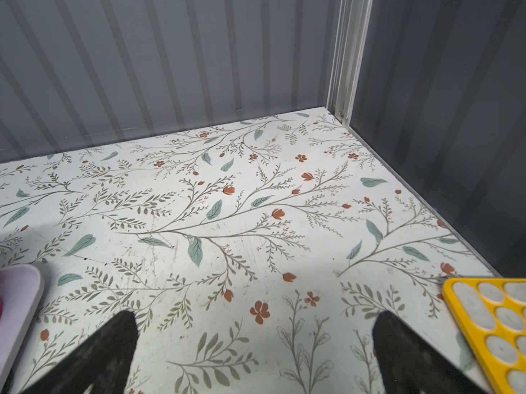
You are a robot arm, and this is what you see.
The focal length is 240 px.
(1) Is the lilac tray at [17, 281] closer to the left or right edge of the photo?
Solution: left
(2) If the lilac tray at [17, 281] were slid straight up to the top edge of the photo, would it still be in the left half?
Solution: yes
